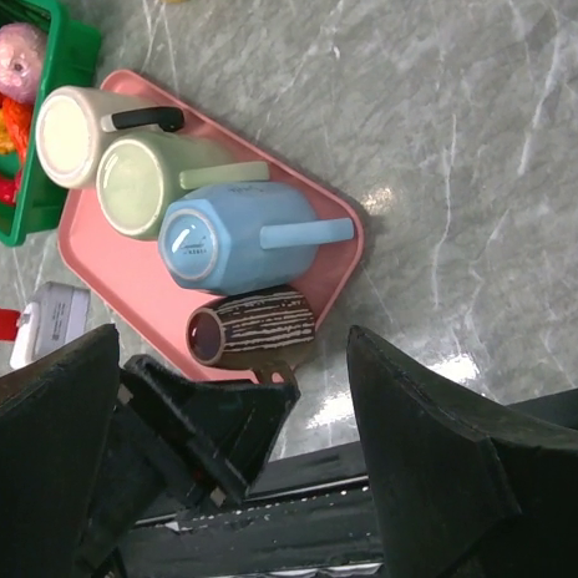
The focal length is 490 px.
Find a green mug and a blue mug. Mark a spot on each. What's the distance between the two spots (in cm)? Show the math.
Green mug: pixel (147, 170), depth ≈ 35.5 cm
Blue mug: pixel (247, 236), depth ≈ 31.0 cm
Offset across the image ≈ 8.9 cm
Depth offset = 35.5 - 31.0 = 4.5 cm
Distance = √(offset across the image² + depth offset²) = √(8.9² + 4.5²) = 10.0 cm
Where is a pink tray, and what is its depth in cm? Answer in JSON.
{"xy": [120, 267], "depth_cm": 51.3}
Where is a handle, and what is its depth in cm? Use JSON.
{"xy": [335, 229], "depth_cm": 32.8}
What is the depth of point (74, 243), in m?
0.547
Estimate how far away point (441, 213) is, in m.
0.338
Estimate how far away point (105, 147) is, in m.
0.393
